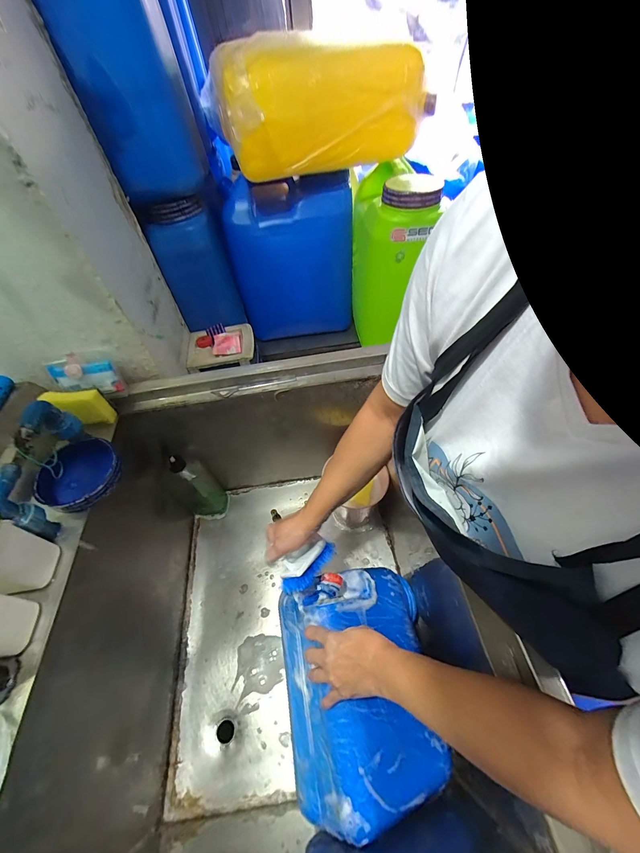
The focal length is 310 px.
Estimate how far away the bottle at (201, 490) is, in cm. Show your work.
Opposite edges: (176, 454), (214, 518)
Actual span ~ 18.2 cm
Apparent span = sqrt((214 - 176)**2 + (518 - 454)**2) = 74 px
Distance = focal length * actual span / apparent span = 310 * 18.2 / 74 = 76.2 cm
